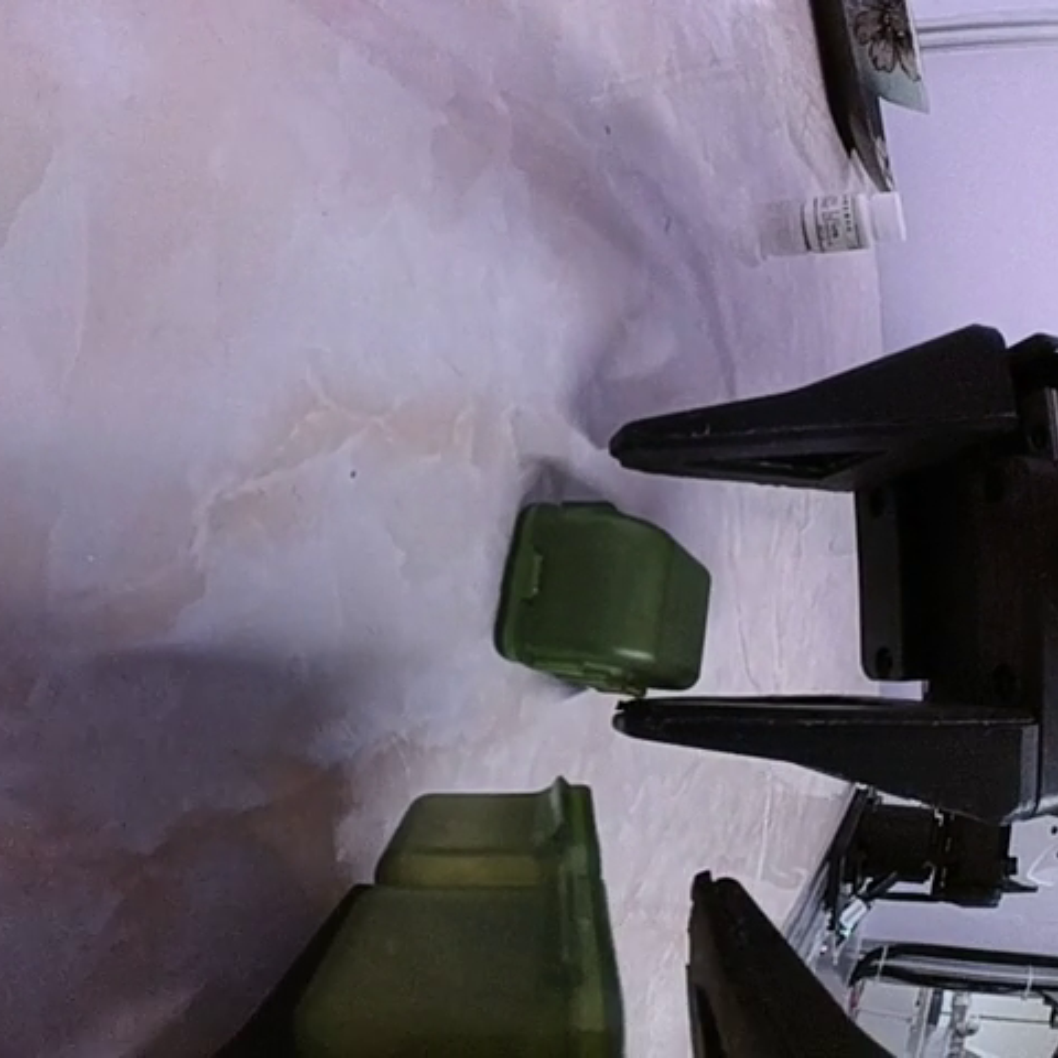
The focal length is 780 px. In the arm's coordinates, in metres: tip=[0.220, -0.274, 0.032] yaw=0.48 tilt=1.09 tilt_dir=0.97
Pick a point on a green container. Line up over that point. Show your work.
Green container: at (605, 607)
Spot straight below the gripper: (391, 870)
Gap right in the image ≈ 0.037 m
Gap up in the image ≈ 0.037 m
Image right, in the arm's axes = (cos(yaw), sin(yaw)) = (cos(0.48), sin(0.48)) = (0.887, 0.462)
Image up, in the arm's axes = (-sin(yaw), cos(yaw)) = (-0.462, 0.887)
Move = gap right × image right + gap up × image up = 0.037 × (0.887, 0.462) + 0.037 × (-0.462, 0.887) = (0.016, 0.050) m
Goal = tip + move = (0.220, -0.274) + (0.016, 0.050) = (0.236, -0.224) m
Distance to move = √(0.016² + 0.050²) = 0.052 m
Already lined up (within 0.02 m)? 0.052 ≥ 0.02, so no
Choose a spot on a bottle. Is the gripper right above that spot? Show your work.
Bottle: at (829, 221)
Spot straight below the gripper: (391, 870)
Gap right in the image ≈ 0.301 m
Gap up in the image ≈ 0.194 m
Image right, in the arm's axes = (cos(yaw), sin(yaw)) = (cos(0.48), sin(0.48)) = (0.887, 0.462)
Image up, in the arm's axes = (-sin(yaw), cos(yaw)) = (-0.462, 0.887)
Move = gap right × image right + gap up × image up = 0.301 × (0.887, 0.462) + 0.194 × (-0.462, 0.887) = (0.177, 0.311) m
Goal = tip + move = (0.220, -0.274) + (0.177, 0.311) = (0.397, 0.037) m
Distance to move = √(0.177² + 0.311²) = 0.358 m
Lined up (within 0.02 m)? 0.358 ≥ 0.02, so no
